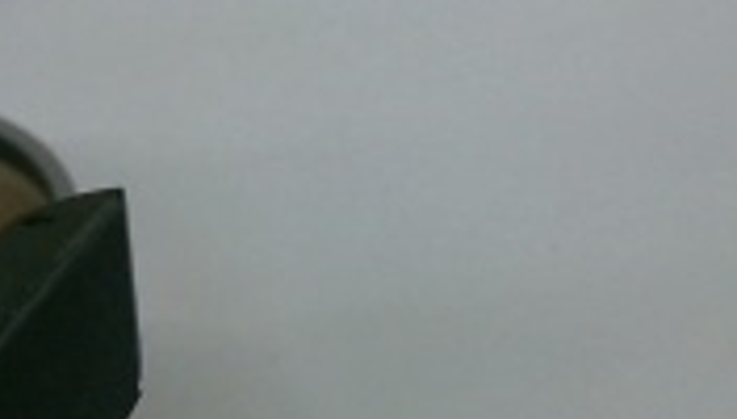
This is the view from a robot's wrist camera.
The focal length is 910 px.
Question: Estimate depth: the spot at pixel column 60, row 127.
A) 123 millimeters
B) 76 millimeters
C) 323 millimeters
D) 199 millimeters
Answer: C

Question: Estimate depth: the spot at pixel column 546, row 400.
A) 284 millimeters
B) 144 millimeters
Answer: A

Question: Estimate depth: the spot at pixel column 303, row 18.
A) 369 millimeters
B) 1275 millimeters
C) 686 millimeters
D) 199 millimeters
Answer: A

